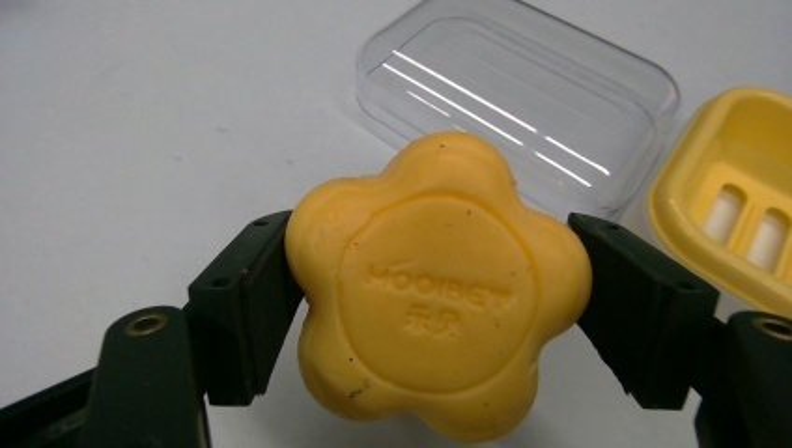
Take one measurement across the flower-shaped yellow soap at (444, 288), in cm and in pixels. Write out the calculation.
Physical size ≈ 5.2 cm
Edges: (308, 305), (590, 271)
Size in pixels = √((590 - 308)² + (305 - 271)²) = 284 px
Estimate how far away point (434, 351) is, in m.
0.070
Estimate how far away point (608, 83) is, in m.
0.207
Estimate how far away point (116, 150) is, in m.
0.170
